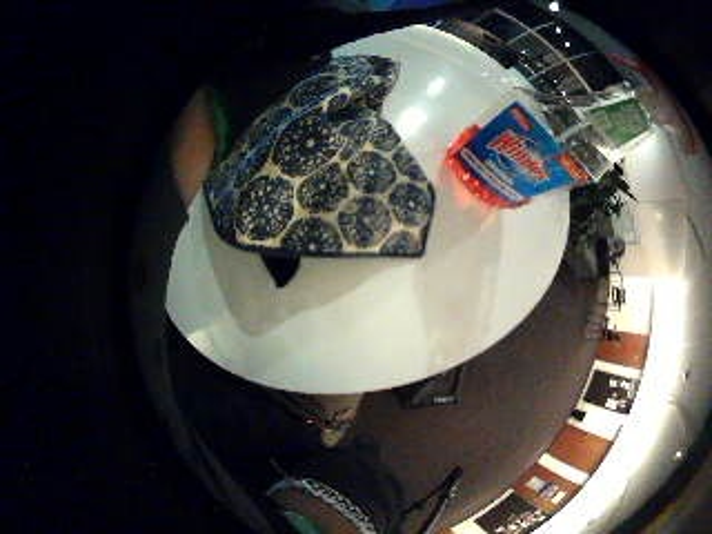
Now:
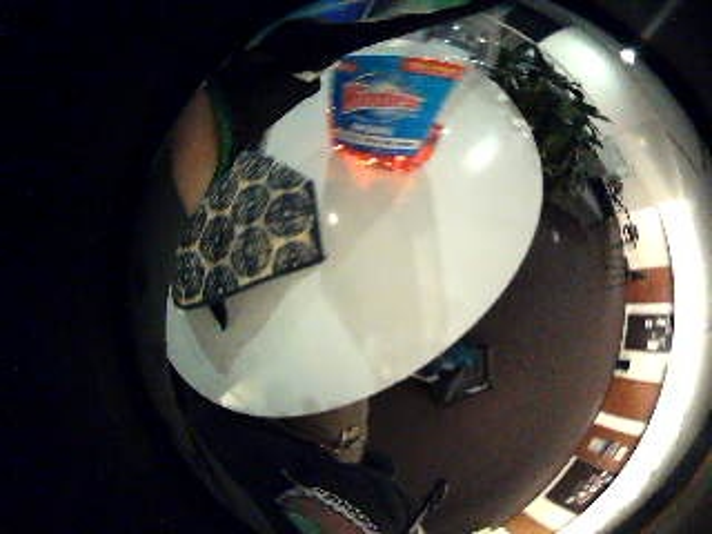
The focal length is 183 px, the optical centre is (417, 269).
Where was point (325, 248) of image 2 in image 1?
[426, 247]
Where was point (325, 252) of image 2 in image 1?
[425, 251]
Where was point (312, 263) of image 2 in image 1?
[411, 256]
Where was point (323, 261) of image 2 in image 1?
[420, 258]
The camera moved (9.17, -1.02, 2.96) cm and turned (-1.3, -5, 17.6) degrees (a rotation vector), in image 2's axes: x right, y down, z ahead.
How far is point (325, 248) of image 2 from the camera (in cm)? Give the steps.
Same point in image 1: (426, 247)
Lens distortion: too large to triangulate
Depth by eye ≈ 14.0 cm
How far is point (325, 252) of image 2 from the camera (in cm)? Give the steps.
Same point in image 1: (425, 251)
Lens distortion: too large to triangulate
Depth by eye ≈ 14.0 cm
